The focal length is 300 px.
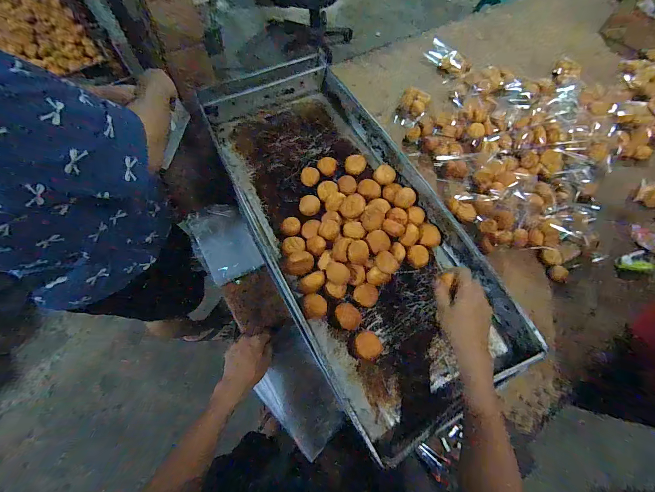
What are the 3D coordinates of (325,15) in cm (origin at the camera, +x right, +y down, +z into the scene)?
(-1.6, -167.3, 220.8)

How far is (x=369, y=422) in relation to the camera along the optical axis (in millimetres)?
527

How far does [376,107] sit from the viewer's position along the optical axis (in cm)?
102.4

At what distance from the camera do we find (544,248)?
79.7cm

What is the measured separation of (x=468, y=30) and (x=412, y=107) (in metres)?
0.641

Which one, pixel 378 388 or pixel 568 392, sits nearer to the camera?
pixel 378 388

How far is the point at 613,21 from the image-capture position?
4.042 feet

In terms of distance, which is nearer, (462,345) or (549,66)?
(462,345)

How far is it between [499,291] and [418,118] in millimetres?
642

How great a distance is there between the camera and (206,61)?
2.060 meters

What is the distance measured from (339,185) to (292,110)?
0.277 m

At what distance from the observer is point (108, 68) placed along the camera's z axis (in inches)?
46.42

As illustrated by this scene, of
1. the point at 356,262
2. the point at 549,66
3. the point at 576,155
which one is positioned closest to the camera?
the point at 356,262

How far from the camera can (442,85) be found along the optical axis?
1.067m

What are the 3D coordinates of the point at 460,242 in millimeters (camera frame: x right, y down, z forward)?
(281, -8, 644)

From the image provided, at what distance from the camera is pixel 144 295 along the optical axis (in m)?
0.771

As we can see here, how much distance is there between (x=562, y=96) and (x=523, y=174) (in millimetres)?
373

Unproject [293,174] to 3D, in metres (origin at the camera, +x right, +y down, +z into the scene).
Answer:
(-0.084, -0.178, 0.752)

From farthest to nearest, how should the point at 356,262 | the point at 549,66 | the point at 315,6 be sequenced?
the point at 315,6, the point at 549,66, the point at 356,262

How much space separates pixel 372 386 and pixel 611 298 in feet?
2.262

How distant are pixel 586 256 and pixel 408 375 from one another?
1.954 feet

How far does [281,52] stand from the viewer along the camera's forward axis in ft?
8.014

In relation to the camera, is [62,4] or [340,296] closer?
[340,296]
